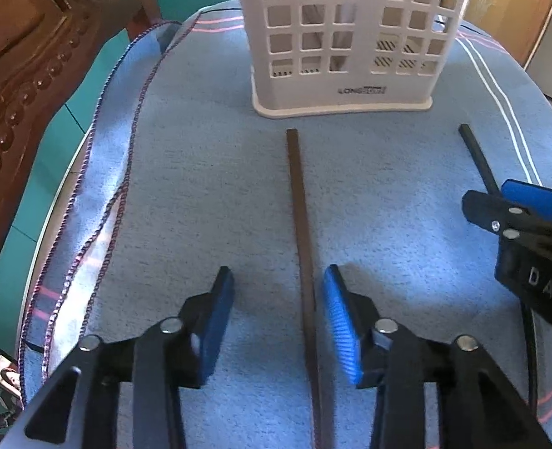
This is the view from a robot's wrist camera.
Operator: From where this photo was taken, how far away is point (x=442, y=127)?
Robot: roughly 16.6 centimeters
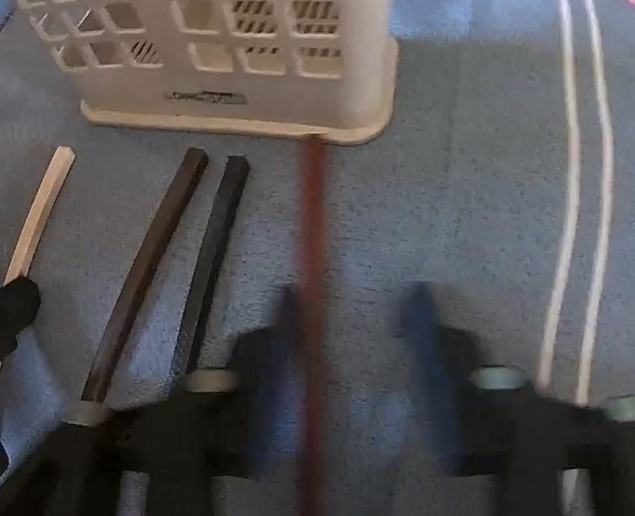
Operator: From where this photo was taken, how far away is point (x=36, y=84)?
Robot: roughly 17.2 centimeters
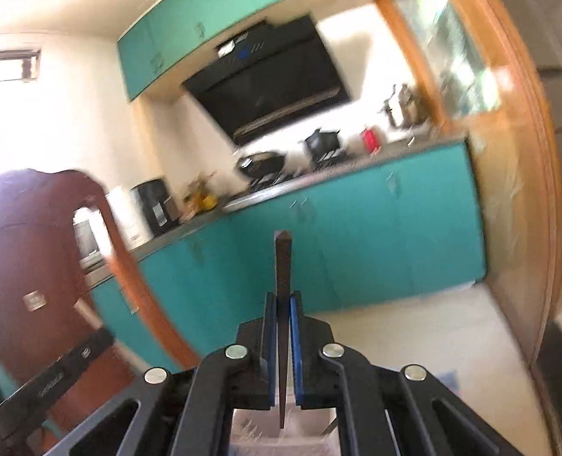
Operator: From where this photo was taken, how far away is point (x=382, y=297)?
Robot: roughly 130.7 centimeters
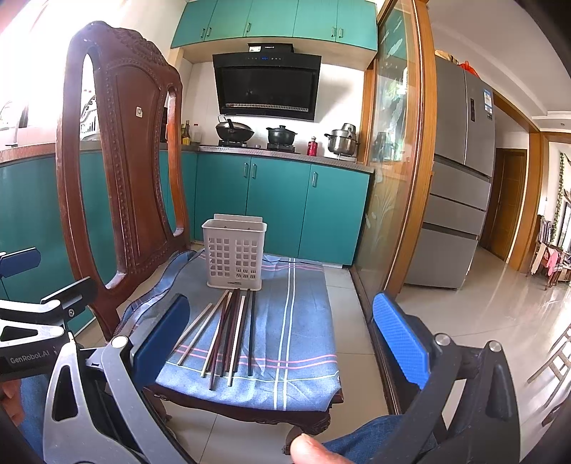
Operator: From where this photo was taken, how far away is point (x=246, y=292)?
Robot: roughly 51.3 centimeters
